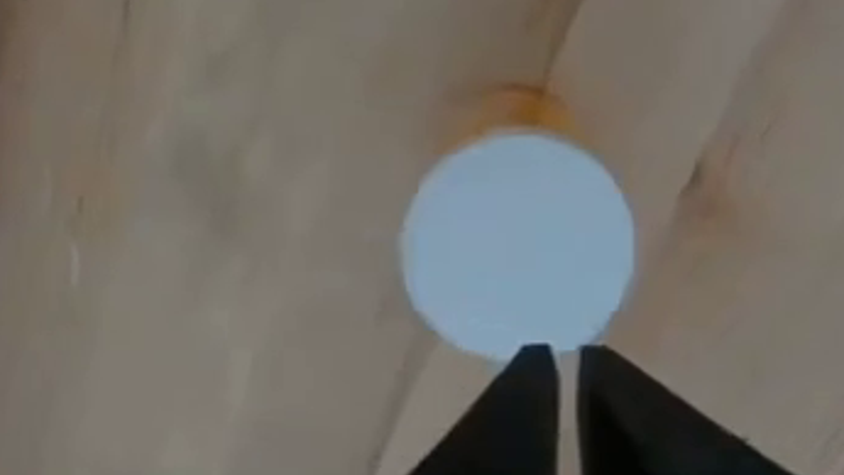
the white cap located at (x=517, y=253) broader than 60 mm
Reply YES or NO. NO
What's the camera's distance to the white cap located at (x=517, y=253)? 15 cm
